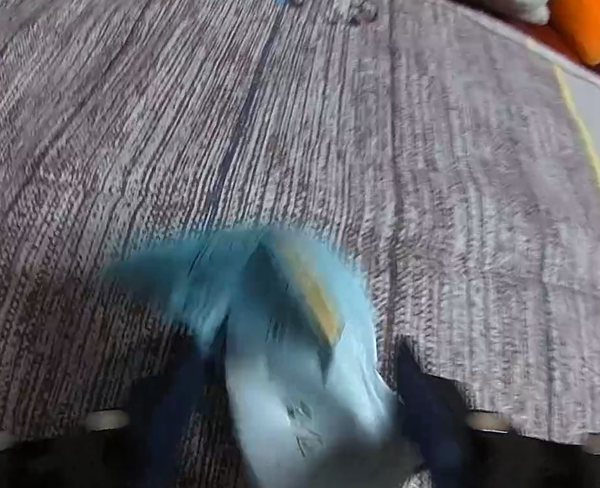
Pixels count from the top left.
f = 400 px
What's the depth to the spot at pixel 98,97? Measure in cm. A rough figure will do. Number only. 17
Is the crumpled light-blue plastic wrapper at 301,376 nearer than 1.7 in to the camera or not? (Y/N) N.
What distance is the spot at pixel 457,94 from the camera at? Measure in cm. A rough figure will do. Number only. 22
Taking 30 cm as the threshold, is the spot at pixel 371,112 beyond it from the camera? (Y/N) N.
